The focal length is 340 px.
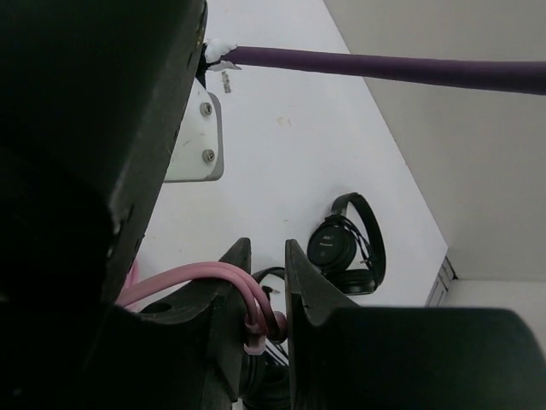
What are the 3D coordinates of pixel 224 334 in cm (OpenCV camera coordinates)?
(-1.4, 3.2, 8.2)

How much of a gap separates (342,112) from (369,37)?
15.0 centimetres

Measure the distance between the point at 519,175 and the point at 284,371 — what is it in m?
0.526

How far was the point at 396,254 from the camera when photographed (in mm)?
639

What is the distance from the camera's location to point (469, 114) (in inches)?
22.82

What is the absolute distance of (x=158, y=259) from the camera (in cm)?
35.3

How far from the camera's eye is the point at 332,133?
571 millimetres

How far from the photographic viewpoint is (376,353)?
0.100 ft

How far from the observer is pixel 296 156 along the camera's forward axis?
1.663ft

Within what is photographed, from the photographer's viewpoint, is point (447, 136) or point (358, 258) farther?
point (447, 136)

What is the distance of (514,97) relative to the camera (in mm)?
523

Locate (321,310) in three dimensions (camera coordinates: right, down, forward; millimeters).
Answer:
(9, 23, 72)

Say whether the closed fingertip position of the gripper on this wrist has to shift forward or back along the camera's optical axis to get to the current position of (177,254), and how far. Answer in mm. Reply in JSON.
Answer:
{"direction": "forward", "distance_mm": 218}

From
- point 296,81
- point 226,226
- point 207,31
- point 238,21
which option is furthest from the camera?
point 296,81

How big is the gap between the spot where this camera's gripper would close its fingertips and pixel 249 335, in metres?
0.041

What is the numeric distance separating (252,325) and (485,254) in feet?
2.510

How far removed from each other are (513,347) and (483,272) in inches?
34.00

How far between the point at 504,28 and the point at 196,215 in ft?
1.673

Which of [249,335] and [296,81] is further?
[296,81]

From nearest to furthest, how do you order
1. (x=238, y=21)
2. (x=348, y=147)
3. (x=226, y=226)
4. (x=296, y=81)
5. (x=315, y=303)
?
(x=315, y=303)
(x=226, y=226)
(x=238, y=21)
(x=296, y=81)
(x=348, y=147)

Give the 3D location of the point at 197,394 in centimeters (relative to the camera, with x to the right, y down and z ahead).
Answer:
(-1.7, 3.8, 6.6)

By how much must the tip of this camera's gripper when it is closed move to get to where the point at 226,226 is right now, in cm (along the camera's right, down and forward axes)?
(-6.0, 1.0, 26.2)

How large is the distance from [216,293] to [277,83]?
0.467 meters

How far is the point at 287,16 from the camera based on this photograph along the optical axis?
54.3 centimetres

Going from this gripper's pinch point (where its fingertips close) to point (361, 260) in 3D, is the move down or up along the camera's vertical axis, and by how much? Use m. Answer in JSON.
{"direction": "down", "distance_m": 0.065}

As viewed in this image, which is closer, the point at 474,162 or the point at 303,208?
the point at 303,208

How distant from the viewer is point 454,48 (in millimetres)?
535
